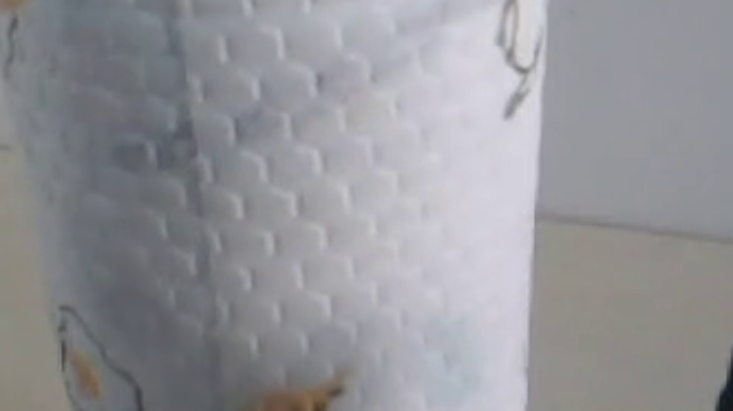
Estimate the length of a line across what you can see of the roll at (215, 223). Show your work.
Physical size ≈ 7.3 cm
Edge pixels: (36, 223), (533, 223)
Size in pixels = 533 − 36 = 497 px
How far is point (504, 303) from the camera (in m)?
0.161
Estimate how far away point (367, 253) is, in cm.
14.1
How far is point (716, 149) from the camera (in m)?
0.421
